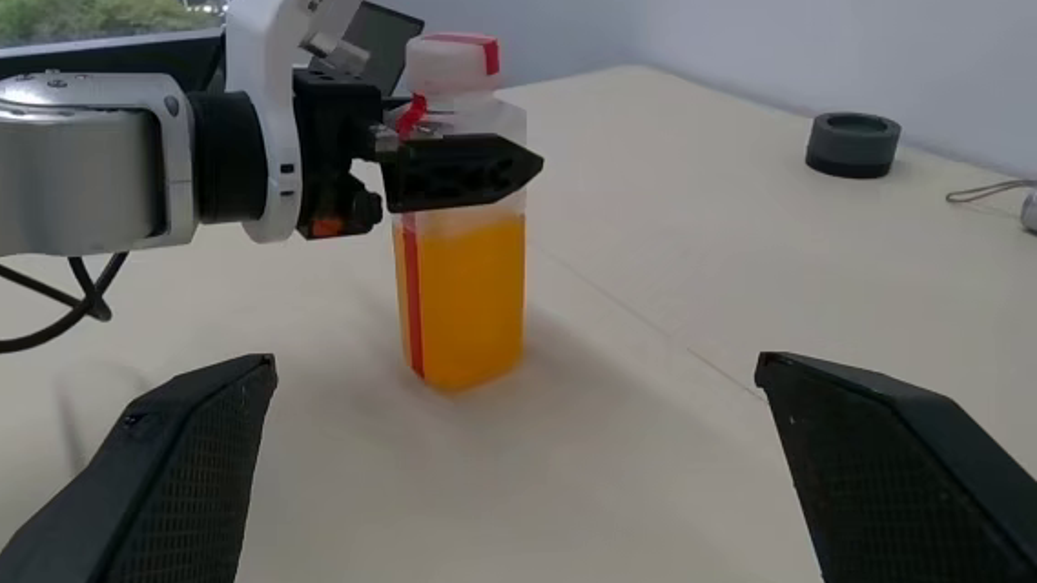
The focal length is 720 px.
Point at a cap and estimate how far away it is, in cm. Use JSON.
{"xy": [451, 62], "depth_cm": 29.0}
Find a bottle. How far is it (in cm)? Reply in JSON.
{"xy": [463, 254], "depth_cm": 33.5}
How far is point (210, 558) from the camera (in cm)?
7.6
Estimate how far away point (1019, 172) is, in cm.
57.1
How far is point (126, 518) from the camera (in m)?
0.061
